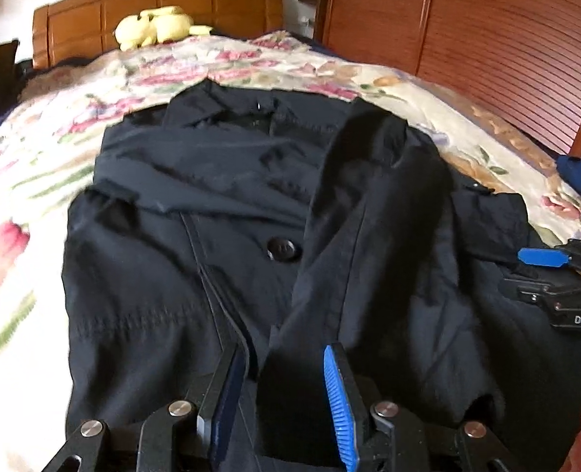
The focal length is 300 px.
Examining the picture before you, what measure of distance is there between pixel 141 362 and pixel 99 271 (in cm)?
7.6

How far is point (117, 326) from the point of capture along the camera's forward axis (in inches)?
5.60

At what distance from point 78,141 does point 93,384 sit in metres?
0.43

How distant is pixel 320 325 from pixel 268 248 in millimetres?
81

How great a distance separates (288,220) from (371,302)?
0.355ft

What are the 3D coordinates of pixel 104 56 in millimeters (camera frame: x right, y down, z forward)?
(-822, -860, 996)

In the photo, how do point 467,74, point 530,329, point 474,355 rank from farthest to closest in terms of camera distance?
point 467,74 > point 530,329 > point 474,355

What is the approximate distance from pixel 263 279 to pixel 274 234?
4.8 cm

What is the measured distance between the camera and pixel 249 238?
21.7 centimetres

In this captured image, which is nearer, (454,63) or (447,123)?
(447,123)

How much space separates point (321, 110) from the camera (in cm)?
45.2

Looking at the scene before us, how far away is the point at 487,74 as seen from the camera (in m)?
0.69

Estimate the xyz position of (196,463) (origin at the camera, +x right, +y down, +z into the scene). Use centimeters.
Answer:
(-2.4, 5.6, 5.6)

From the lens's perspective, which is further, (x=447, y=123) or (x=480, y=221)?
(x=447, y=123)

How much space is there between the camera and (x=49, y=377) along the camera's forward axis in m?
0.12

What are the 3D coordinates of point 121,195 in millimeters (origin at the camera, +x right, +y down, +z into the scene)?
(-151, -40, 239)

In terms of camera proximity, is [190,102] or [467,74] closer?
[190,102]

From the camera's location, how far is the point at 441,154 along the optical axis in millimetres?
431

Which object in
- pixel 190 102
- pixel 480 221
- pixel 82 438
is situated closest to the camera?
pixel 82 438

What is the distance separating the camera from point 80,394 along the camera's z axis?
106 mm

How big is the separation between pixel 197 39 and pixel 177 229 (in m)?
1.35

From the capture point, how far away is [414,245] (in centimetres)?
19.3

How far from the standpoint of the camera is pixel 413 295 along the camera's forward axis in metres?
0.17
